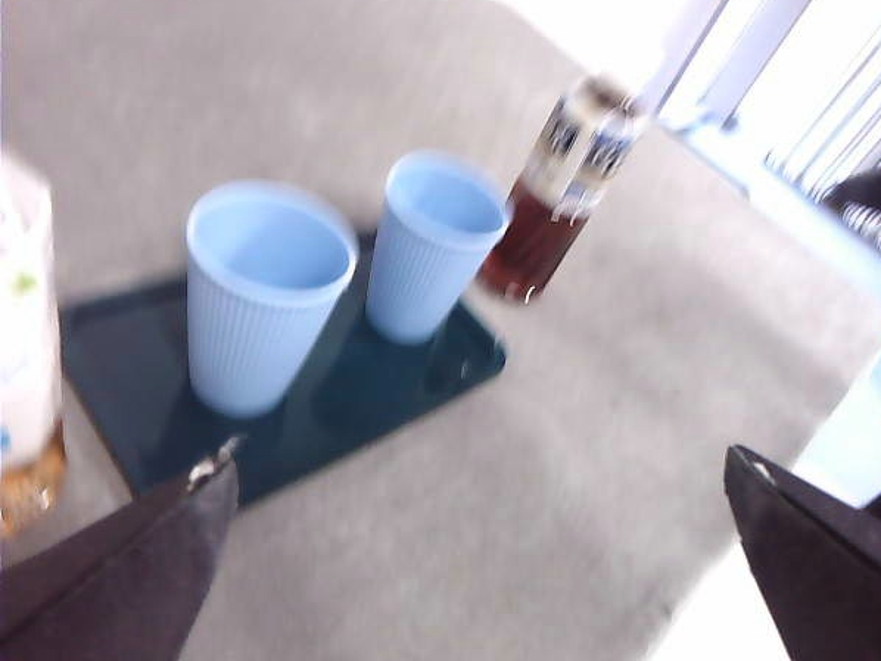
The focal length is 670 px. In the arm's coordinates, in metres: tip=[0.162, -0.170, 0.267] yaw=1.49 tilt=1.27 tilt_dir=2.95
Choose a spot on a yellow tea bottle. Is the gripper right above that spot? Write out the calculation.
Yellow tea bottle: at (27, 354)
Where the gripper would land: below the image
Error right in the image ≈ -0.143 m
Error up in the image ≈ 0.115 m
Image right, in the arm's axes = (cos(yaw), sin(yaw)) = (cos(1.49), sin(1.49)) = (0.081, 0.997)
Image up, in the arm's axes = (-sin(yaw), cos(yaw)) = (-0.997, 0.081)
Move = error right × image right + error up × image up = -0.143 × (0.081, 0.997) + 0.115 × (-0.997, 0.081) = (-0.126, -0.133) m
New position = tip + move = (0.162, -0.170) + (-0.126, -0.133) = (0.036, -0.303) m
Distance to move = √((-0.126)² + (-0.133)²) = 0.183 m
Lined up (within 0.02 m)? 0.183 ≥ 0.02, so no
